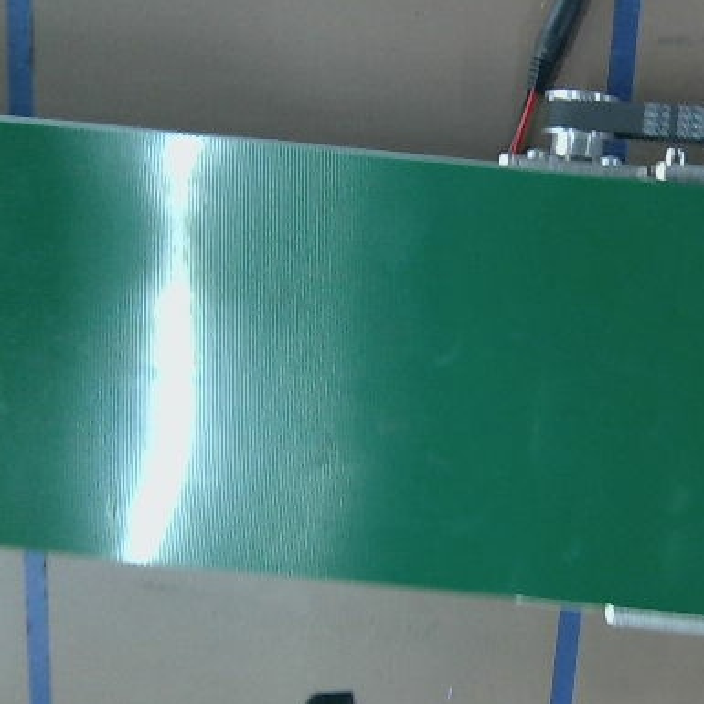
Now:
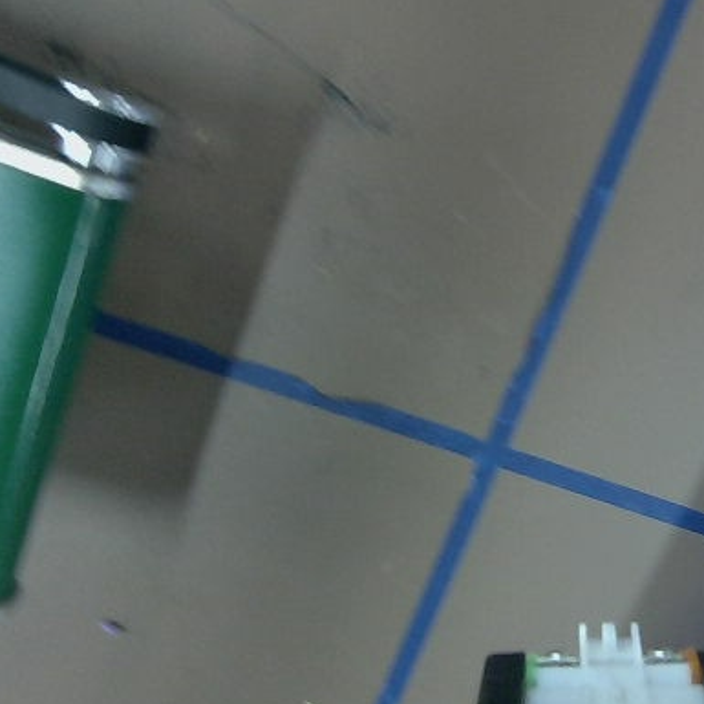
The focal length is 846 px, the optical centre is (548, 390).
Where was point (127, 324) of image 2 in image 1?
out of view
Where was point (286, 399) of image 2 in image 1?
out of view
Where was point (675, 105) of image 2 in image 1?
out of view
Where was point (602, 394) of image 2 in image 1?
out of view
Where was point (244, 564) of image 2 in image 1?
out of view
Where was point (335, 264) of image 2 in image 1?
out of view
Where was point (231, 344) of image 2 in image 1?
out of view
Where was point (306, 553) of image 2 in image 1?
out of view
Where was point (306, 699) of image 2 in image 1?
out of view
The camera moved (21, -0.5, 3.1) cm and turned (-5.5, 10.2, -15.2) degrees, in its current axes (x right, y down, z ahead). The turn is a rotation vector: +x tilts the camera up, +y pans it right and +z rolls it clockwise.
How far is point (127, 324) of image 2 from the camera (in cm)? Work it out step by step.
In image 1: out of view, so can't triangulate
Depth by eye ≈ 33.2 cm
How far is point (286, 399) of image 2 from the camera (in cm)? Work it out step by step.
In image 1: out of view, so can't triangulate
Depth by eye ≈ 34.6 cm
